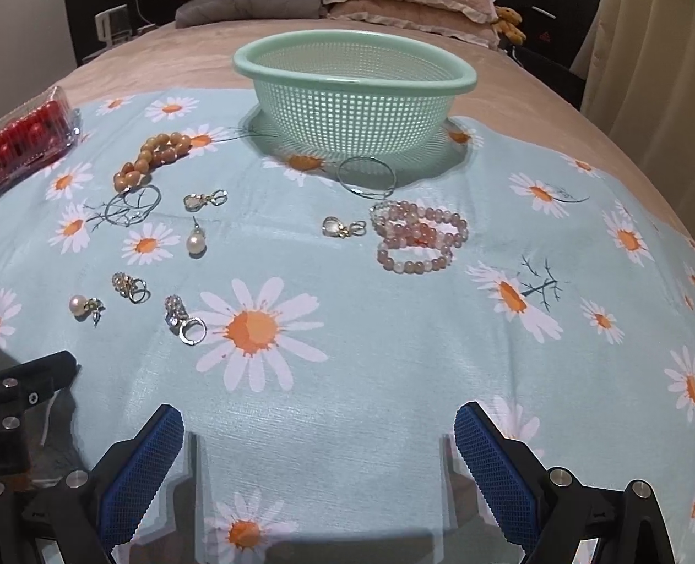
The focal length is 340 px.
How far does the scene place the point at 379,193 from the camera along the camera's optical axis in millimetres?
236

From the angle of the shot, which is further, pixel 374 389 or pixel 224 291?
pixel 224 291

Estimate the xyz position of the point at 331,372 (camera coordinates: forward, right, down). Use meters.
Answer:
(0.145, -0.007, 0.039)

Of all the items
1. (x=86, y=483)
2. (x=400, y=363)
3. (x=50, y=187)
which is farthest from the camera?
(x=50, y=187)

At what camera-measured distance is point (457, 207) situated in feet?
0.77

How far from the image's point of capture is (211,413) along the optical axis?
4.92 inches

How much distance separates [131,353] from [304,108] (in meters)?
0.19

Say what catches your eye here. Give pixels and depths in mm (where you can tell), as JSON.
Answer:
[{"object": "curtain", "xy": [668, 56]}, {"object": "amber bead bracelet", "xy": [151, 157]}, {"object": "pearl earring", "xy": [80, 307], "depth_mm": 145}, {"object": "green mesh basket", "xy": [351, 92]}]

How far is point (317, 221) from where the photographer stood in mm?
211

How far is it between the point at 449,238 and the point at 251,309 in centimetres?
13.3

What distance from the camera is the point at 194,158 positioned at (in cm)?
24.6

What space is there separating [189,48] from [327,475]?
2.700 ft

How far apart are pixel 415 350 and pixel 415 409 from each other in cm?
3.0

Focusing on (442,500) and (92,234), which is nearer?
(442,500)

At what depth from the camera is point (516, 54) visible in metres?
1.07

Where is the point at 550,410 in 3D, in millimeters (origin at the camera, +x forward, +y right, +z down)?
(141, 106, 62)

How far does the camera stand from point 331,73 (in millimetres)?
336

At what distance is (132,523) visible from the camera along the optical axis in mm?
57
